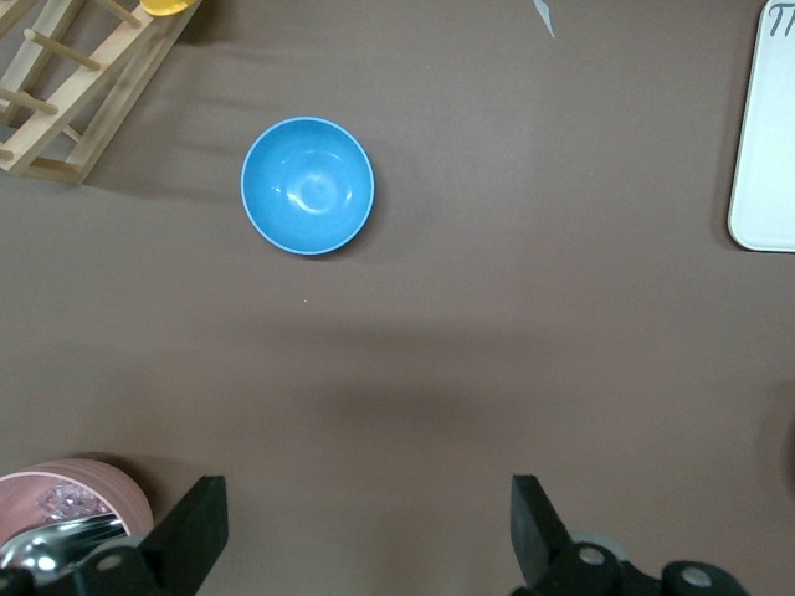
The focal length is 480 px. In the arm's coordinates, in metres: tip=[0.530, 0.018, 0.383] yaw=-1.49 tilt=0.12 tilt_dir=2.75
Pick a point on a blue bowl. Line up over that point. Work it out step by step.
Blue bowl: at (307, 183)
Spot straight below the gripper: (410, 292)
Error right in the image: about -0.110 m
Error up in the image: about 0.122 m
Image right, in the arm's axes = (cos(yaw), sin(yaw)) = (cos(-1.49), sin(-1.49)) = (0.081, -0.997)
Image up, in the arm's axes = (-sin(yaw), cos(yaw)) = (0.997, 0.081)
Move = error right * image right + error up * image up = -0.110 * (0.081, -0.997) + 0.122 * (0.997, 0.081) = (0.113, 0.120) m
Goal = tip + move = (0.530, 0.018) + (0.113, 0.120) = (0.643, 0.138) m
Length of the move = sqrt(0.113^2 + 0.120^2) = 0.165 m
Already lined up (within 0.02 m)? 0.165 >= 0.02, so no
